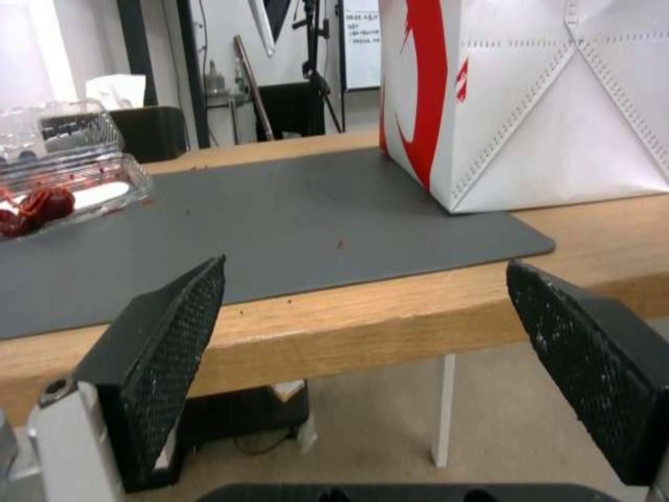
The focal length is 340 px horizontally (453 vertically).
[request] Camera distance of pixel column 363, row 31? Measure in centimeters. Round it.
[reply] 238 cm from the camera.
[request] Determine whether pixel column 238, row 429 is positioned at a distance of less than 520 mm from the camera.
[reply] Nope
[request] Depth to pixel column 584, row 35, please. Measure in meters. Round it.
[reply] Estimated at 0.24 m.
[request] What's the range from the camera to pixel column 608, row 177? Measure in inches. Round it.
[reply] Depth: 10 in.
